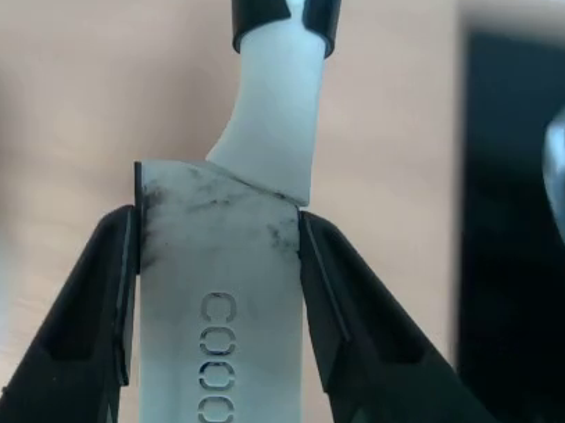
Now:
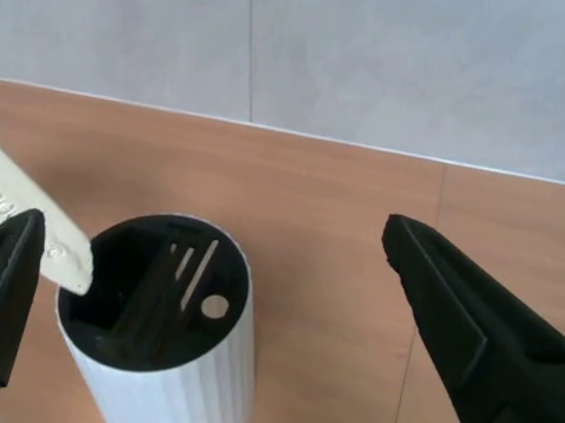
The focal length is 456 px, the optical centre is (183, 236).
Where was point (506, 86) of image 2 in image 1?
out of view
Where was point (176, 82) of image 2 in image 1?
out of view
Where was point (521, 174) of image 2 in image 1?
out of view
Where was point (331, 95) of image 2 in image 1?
out of view
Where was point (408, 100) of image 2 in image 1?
out of view
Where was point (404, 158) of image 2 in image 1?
out of view
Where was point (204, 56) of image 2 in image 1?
out of view
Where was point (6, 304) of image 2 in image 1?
on the gripper
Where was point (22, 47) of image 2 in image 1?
out of view
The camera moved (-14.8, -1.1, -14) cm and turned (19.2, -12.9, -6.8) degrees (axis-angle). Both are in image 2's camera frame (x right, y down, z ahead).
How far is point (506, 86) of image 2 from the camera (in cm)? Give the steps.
Same point in image 1: out of view, so can't triangulate
Depth by eye ~ 56.5 cm
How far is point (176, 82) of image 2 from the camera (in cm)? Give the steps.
Same point in image 1: out of view, so can't triangulate
Depth by eye ~ 79.1 cm
